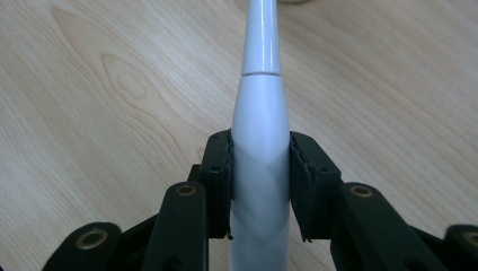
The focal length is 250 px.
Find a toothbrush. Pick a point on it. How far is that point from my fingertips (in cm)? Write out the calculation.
Where the fingertips would meet: at (257, 149), depth ~ 11.2 cm
Toothbrush: at (260, 136), depth ~ 8.9 cm
Ahead = object depth - fingertip depth = 8.9 - 11.2 = -2.3 cm
Right of the fingertips ~ -0.1 cm
Down from the fingertips ~ -0.6 cm
Straight-line distance = sqrt(ahead**2 + right**2 + down**2) = sqrt((-2.3)**2 + (-0.1)**2 + (-0.6)**2) = 2.4 cm
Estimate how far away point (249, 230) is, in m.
0.090
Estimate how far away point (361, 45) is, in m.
0.172
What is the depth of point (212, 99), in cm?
16.6
